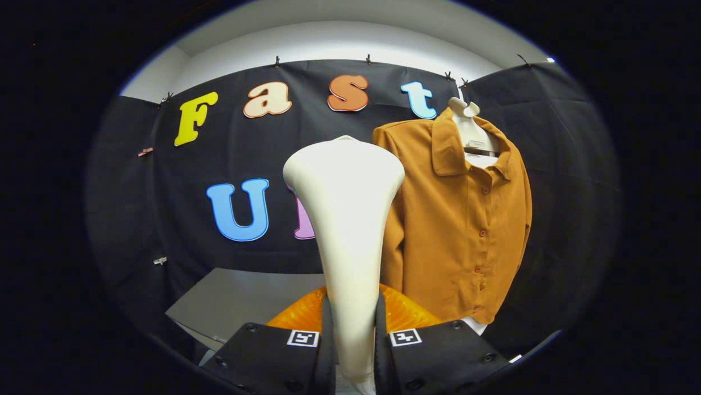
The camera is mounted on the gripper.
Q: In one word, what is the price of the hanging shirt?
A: Unknown
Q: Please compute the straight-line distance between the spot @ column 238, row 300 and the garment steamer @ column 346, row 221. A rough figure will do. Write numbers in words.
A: Thirty-seven centimetres
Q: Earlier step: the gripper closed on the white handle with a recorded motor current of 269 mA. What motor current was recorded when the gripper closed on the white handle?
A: It was 269 mA.
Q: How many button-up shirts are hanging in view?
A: There is one button-up shirt hanging in view.
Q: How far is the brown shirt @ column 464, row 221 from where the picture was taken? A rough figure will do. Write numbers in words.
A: Twenty-nine centimetres
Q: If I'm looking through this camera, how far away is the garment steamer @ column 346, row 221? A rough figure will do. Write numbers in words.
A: Eleven centimetres
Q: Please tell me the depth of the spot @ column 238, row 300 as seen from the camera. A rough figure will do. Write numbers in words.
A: Twenty-seven centimetres
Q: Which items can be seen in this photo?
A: The photo shows a white handheld device held in a gripper, a hanging shirt, colourful letters, black curtains, clips and a grey panel-like surface.
